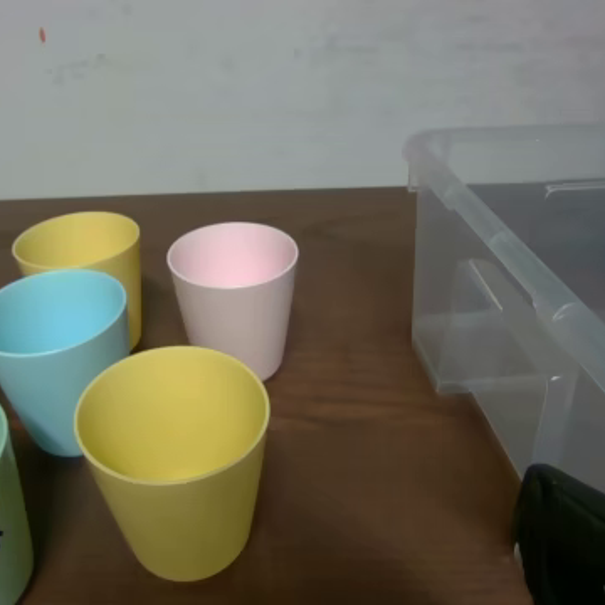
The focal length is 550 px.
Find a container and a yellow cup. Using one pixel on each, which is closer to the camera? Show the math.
Container: at (597, 283), depth ≈ 38.9 cm
Yellow cup: at (175, 405), depth ≈ 25.2 cm
Depths: 25.2 < 38.9
Answer: yellow cup
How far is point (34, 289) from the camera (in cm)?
31.1
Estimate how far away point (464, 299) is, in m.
0.28
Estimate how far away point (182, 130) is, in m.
0.56
